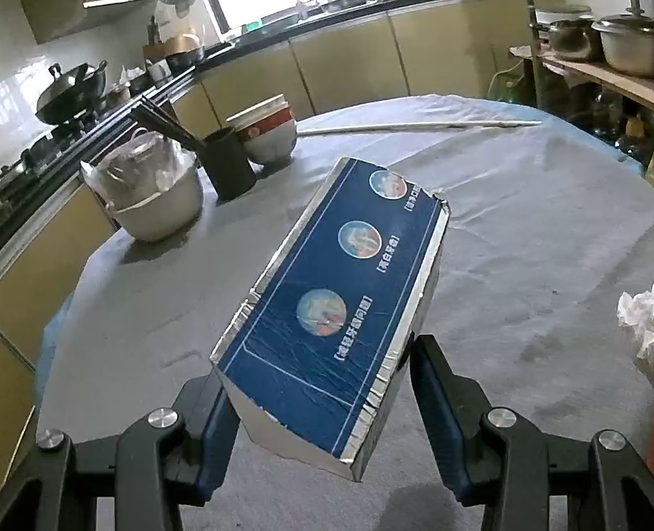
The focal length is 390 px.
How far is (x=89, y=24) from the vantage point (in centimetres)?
139.2

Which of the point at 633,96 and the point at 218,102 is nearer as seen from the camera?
the point at 633,96

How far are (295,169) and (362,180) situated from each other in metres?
0.549

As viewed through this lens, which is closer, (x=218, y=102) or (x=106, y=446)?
(x=106, y=446)

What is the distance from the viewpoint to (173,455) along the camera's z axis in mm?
72

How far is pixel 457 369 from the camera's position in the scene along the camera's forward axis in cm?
27.8

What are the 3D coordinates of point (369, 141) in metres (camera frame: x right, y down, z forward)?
(0.073, -0.212, 0.641)

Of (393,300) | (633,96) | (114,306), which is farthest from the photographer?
(633,96)

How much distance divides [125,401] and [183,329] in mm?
107

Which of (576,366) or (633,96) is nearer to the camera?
(576,366)

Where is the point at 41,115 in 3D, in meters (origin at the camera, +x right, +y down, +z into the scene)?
(-0.985, -0.500, 1.003)

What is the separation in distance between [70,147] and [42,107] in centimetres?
44.1

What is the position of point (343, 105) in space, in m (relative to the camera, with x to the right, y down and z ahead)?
(0.072, -0.693, 1.597)

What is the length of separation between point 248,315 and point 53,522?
6.4 centimetres

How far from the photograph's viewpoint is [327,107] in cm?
159.7

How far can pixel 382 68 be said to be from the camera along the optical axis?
4.889 ft

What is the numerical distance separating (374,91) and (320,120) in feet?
2.876

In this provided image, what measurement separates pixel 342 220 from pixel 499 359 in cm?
22.3

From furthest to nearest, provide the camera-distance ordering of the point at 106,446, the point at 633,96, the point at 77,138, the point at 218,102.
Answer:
1. the point at 218,102
2. the point at 77,138
3. the point at 633,96
4. the point at 106,446

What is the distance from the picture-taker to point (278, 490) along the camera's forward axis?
24.5 cm

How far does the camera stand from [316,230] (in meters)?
0.104

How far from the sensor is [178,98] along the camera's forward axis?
1309mm

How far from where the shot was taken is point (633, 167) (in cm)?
35.7
